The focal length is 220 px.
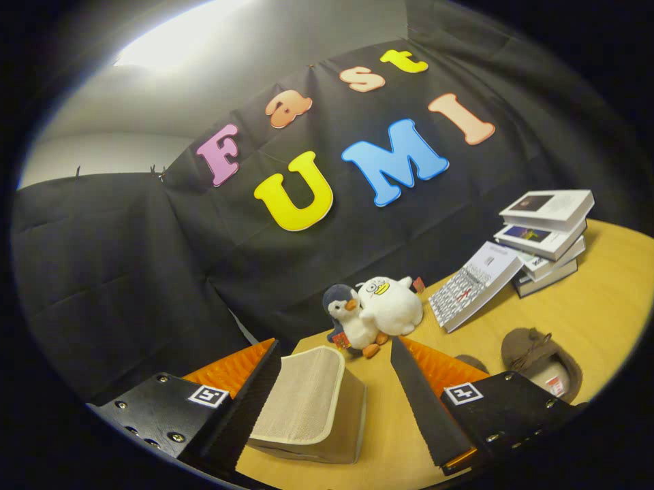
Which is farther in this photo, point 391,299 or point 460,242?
point 460,242

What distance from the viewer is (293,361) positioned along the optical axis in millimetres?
420

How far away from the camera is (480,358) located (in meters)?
0.29

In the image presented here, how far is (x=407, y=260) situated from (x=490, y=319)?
1.603 ft

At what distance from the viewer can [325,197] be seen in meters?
0.89

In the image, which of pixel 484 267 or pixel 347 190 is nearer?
pixel 484 267

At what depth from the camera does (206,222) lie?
1.03m

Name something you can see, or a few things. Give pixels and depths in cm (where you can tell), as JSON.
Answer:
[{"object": "beige fabric storage box", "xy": [303, 401]}, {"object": "plush penguin", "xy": [347, 320], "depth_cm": 55.0}, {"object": "wooden table", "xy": [610, 306]}, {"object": "brown shoe", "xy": [541, 361]}, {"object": "white plush duck", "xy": [392, 306], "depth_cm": 52.7}]

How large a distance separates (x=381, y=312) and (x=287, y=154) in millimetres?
828

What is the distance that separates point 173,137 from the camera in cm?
207.4

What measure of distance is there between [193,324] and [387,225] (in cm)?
96.9

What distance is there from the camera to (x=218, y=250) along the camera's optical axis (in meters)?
1.03

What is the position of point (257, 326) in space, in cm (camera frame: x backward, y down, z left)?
(-104.6, 47.7, 36.1)

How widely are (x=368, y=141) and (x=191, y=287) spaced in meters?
1.09

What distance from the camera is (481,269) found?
17.87 inches

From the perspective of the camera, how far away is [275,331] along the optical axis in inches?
40.22

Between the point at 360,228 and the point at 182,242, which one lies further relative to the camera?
the point at 182,242

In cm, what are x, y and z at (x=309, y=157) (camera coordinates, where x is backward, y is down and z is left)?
(-88.7, -42.9, 7.7)
